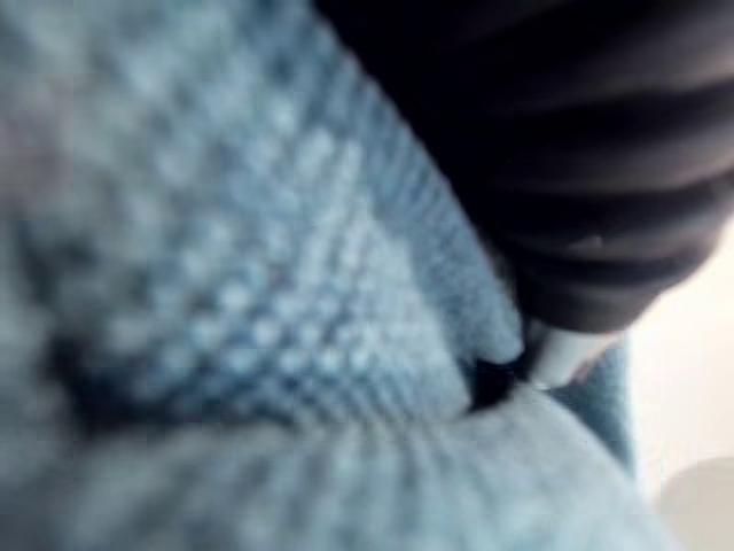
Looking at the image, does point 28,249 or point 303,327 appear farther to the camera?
point 303,327

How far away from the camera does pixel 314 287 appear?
0.209 feet

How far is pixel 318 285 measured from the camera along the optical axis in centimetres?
6.5

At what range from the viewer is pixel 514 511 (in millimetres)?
66

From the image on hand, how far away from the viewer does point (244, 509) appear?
0.041 m

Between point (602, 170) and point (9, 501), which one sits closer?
point (9, 501)

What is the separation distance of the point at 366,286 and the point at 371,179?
1.02 inches

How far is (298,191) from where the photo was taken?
0.209 ft

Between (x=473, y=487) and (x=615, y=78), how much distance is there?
9.5 cm

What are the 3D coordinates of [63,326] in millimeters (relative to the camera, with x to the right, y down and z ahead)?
(-36, 5, 40)

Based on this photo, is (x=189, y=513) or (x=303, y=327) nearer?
(x=189, y=513)

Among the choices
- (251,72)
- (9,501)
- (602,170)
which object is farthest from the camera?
(602,170)

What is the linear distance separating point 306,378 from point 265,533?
0.079 feet

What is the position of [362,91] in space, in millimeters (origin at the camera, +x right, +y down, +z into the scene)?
(-3, -45, 81)

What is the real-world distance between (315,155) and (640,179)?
8.1 cm

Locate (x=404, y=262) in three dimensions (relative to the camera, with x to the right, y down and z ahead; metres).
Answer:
(0.007, -0.006, 0.091)

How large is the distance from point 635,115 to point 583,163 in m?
0.014

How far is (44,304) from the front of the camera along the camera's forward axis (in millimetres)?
39

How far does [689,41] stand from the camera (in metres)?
0.066

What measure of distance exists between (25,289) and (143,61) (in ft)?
0.105

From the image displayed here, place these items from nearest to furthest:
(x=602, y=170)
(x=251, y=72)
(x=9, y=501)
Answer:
1. (x=9, y=501)
2. (x=251, y=72)
3. (x=602, y=170)

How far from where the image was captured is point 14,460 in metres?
0.036

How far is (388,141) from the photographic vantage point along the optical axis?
8.9 centimetres
